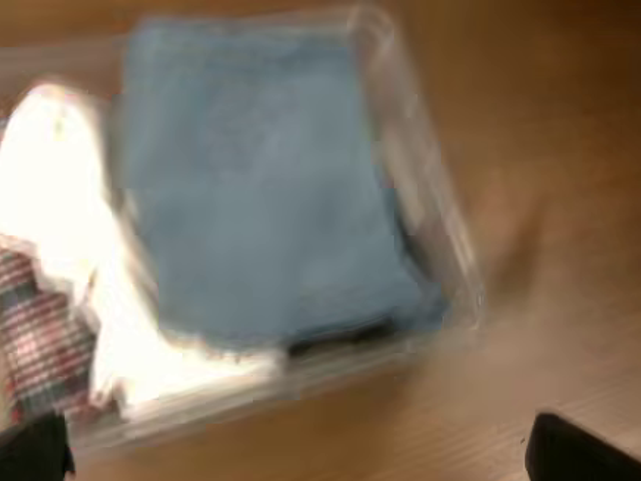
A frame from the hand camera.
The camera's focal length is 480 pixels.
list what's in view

A clear bin holding folded blue fabric, white fabric and plaid fabric, on a brown wood-look surface, with dark gripper tips at the bottom corners.

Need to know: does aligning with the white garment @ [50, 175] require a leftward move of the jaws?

Yep

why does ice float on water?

Water expands as it freezes, so ice is less dense than liquid water.

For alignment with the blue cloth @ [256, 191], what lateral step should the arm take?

Left: 0.032 m

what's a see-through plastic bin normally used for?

storing and organizing things

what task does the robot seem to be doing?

It looks like it's handling or packing folded fabric in a bin, though the blurry frame doesn't show which.

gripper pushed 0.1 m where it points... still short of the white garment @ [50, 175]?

Yep

